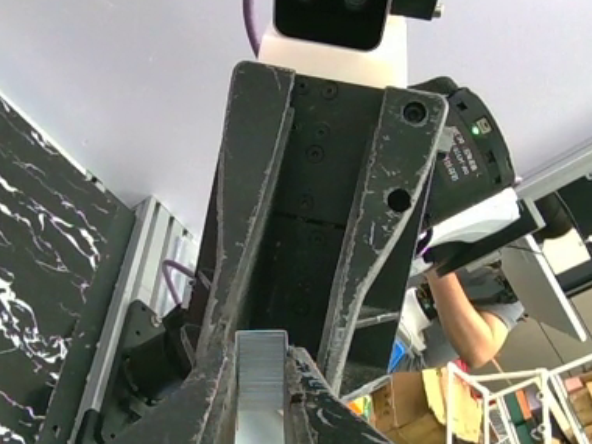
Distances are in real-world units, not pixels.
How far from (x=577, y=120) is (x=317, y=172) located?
2.421 ft

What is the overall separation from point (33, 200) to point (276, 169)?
533 millimetres

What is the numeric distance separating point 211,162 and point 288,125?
2.169ft

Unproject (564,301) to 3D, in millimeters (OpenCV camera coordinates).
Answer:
(478, 143, 1094)

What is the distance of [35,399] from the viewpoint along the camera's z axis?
0.512 meters

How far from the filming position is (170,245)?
0.853 m

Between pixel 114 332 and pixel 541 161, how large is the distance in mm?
631

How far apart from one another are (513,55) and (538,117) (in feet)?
0.349

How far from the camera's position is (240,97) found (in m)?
0.211

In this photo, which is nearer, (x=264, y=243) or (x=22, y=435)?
(x=264, y=243)

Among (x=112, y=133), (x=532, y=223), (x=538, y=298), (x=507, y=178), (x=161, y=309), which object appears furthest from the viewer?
(x=538, y=298)

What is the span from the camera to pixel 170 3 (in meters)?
0.719

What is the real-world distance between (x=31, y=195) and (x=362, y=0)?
1.752ft

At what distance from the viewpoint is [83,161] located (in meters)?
0.800

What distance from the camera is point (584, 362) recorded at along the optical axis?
359.2 cm

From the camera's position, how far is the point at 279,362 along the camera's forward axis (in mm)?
144

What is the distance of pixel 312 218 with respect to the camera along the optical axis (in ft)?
0.731

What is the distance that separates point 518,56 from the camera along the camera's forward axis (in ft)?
2.568

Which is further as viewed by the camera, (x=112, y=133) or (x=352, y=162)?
(x=112, y=133)

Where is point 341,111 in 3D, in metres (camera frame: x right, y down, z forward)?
(0.016, -0.039, 0.222)

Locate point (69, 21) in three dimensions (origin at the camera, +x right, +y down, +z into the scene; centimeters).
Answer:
(-26.5, -23.4, 71.6)

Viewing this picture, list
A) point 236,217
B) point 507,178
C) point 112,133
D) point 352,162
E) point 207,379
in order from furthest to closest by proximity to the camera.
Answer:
point 112,133 > point 507,178 > point 352,162 > point 236,217 > point 207,379

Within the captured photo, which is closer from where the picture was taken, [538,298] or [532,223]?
[532,223]
